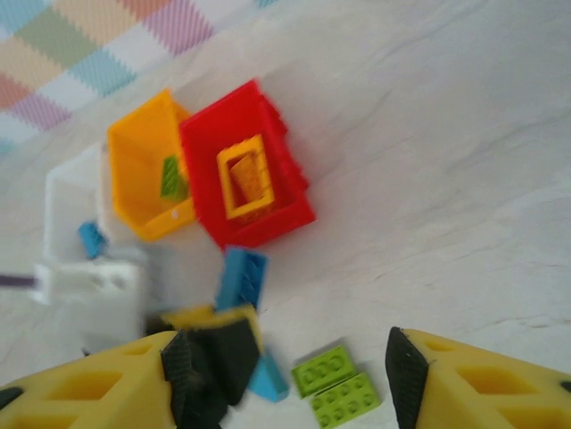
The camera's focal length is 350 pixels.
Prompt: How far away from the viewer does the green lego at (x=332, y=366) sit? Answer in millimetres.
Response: approx. 358 millimetres

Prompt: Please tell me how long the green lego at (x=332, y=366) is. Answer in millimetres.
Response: approx. 64 millimetres

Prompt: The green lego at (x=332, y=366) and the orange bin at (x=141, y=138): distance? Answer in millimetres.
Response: approx. 419 millimetres

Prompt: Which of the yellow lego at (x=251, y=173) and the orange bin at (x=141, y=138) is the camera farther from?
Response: the orange bin

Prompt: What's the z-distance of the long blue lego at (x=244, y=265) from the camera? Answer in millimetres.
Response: approx. 277 millimetres

